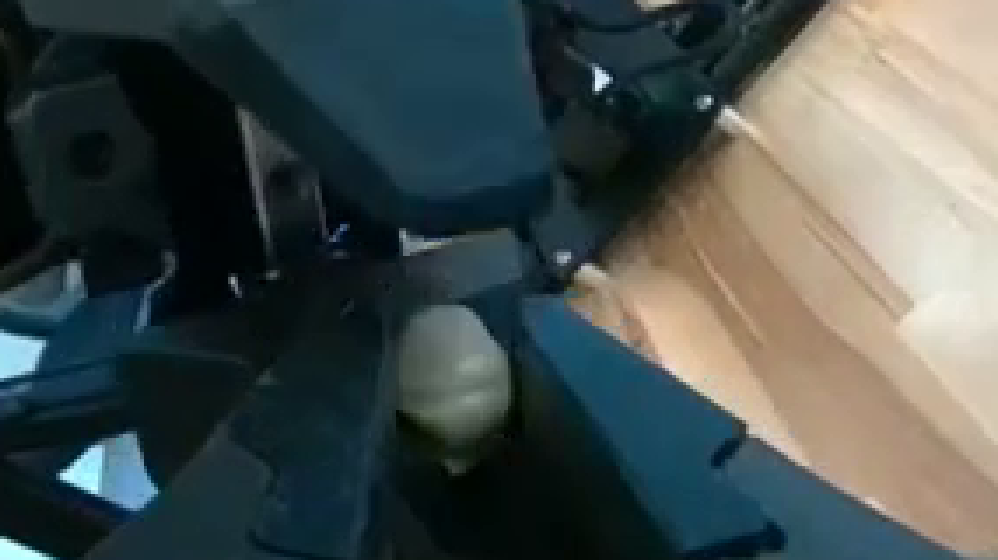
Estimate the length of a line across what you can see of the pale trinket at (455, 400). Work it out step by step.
Physical size ~ 1.5 cm
Edge pixels: (455, 306), (455, 474)
Apparent size = 474 - 306 = 168 px
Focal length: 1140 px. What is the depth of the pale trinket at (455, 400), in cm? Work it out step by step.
Distance = focal length * physical size / apparent size = 1140 * 1.5 / 168 = 10.2 cm
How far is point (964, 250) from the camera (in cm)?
41.6
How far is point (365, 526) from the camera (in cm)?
6.3
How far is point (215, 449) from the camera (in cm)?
7.3
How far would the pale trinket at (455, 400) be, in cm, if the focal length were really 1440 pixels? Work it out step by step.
Distance = focal length * physical size / apparent size = 1440 * 1.5 / 168 = 12.9 cm
